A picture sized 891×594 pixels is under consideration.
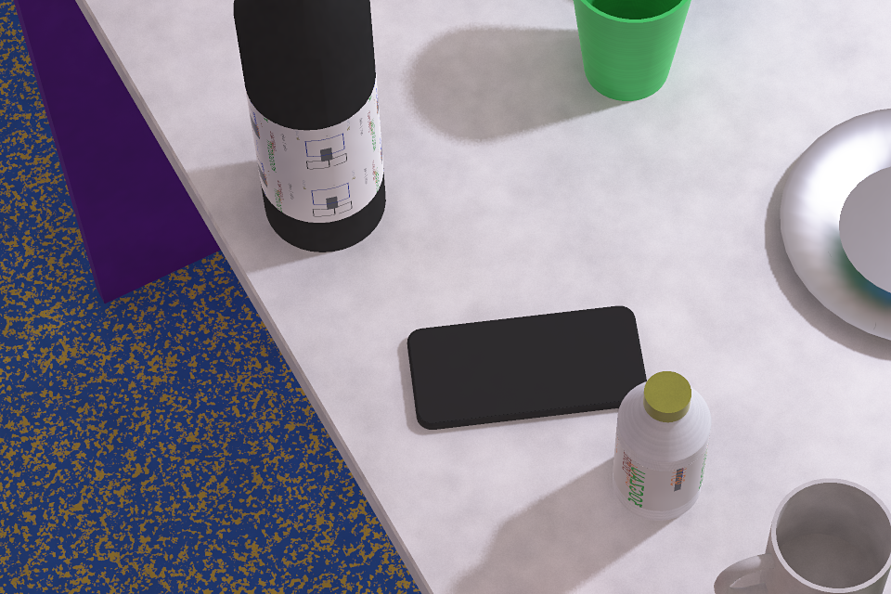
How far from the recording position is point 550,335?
5.538 feet

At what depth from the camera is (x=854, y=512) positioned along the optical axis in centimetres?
157.1

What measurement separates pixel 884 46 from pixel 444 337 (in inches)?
16.24

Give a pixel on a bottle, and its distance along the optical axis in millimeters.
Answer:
[661, 447], 1544 millimeters

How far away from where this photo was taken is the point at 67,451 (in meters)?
2.50

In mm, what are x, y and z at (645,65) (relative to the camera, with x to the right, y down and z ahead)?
(144, -167, 1748)

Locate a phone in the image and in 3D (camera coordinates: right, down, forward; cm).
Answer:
[524, 367], at (5.5, 4.8, 167.6)

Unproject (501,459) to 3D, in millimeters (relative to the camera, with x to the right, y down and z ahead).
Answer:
(38, 111, 1649)

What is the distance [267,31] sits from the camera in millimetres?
1529

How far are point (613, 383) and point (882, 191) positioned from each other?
0.829 feet

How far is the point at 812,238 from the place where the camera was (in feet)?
5.64

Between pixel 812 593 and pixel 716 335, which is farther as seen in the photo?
pixel 716 335

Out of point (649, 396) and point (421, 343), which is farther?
point (421, 343)

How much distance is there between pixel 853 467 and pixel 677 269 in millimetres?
192

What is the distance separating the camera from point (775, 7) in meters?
1.84

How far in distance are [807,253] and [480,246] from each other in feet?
0.76

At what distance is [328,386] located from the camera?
168.1cm

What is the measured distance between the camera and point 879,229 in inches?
68.12

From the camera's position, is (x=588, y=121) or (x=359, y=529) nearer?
(x=588, y=121)
